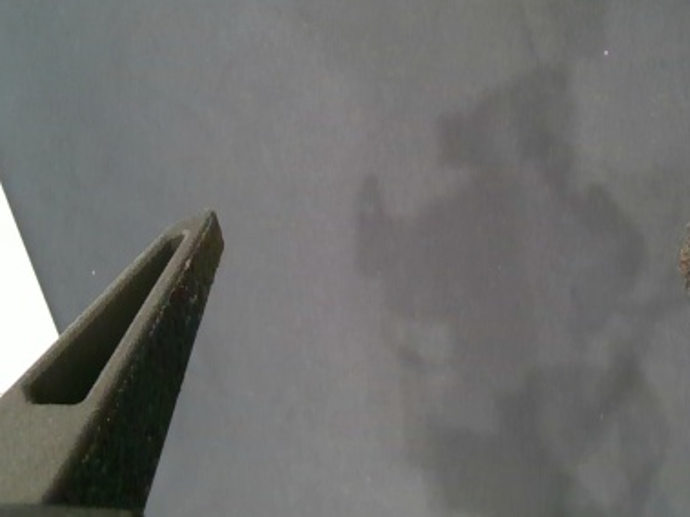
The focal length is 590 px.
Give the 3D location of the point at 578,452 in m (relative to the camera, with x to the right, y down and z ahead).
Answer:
(0.122, 0.101, 0.298)

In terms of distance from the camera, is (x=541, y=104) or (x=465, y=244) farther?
(x=465, y=244)

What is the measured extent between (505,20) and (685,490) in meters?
0.250

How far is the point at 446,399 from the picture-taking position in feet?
1.015

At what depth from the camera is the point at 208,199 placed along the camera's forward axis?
1.022ft

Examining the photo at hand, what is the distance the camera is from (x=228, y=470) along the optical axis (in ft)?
1.177

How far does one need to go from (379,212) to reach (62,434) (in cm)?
22.6

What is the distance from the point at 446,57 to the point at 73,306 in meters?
0.249

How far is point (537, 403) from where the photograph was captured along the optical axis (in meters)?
0.297

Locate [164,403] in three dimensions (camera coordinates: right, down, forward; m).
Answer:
(-0.029, 0.024, 0.099)

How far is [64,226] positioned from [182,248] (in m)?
0.259

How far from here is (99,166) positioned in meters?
0.322

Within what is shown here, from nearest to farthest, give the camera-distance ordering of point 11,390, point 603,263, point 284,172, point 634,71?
point 11,390, point 634,71, point 603,263, point 284,172

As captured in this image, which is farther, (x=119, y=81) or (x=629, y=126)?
(x=119, y=81)

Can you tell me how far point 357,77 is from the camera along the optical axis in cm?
27.5

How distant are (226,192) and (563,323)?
7.13 inches

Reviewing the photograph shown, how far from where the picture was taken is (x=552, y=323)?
283 millimetres

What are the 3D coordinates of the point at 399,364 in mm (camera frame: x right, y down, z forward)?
(29, 56, 311)

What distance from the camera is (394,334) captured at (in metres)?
0.307

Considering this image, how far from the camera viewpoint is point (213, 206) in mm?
312

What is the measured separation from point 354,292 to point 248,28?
0.137m

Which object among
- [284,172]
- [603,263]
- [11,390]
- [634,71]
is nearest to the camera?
[11,390]

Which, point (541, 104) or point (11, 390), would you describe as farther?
point (541, 104)
